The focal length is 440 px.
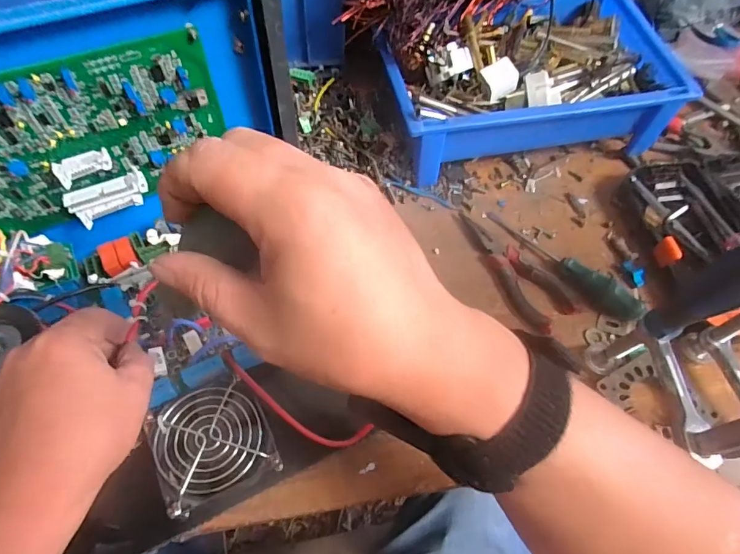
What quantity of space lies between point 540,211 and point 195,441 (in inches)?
16.75

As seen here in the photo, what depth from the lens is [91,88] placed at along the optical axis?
1.024ft

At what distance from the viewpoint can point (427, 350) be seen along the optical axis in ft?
0.500

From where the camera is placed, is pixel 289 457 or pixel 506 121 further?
pixel 506 121

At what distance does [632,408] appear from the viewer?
364 mm

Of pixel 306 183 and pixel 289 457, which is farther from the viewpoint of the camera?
pixel 289 457

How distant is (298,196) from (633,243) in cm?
45.5

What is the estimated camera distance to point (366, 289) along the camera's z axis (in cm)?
14.4

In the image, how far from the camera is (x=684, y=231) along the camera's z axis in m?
0.472

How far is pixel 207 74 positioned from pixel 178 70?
0.074 ft

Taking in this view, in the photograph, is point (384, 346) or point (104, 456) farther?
point (104, 456)

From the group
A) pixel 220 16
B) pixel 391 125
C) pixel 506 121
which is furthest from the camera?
pixel 391 125

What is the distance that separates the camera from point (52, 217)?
14.73 inches

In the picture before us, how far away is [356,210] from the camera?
150 mm

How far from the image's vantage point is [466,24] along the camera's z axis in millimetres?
519

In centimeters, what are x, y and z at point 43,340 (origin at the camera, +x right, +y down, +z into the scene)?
(-17.4, 3.5, 22.7)

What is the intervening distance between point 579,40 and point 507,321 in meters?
0.343

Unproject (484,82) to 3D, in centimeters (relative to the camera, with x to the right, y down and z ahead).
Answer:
(11.6, -19.4, 46.0)

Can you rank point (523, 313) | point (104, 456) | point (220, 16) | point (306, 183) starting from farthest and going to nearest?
point (523, 313)
point (220, 16)
point (104, 456)
point (306, 183)

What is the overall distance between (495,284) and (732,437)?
0.221 metres

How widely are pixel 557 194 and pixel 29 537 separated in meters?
0.547

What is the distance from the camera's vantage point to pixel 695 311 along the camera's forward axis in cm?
30.0

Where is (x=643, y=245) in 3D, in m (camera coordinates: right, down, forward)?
(0.287, -0.031, 0.468)
